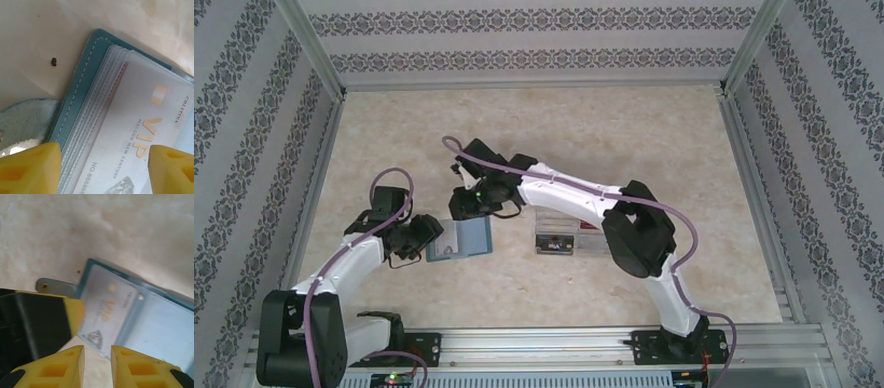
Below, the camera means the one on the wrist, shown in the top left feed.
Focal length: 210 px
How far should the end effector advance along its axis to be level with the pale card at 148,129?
0.027 m along the approach axis.
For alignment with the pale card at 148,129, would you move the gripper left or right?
I'd say right.
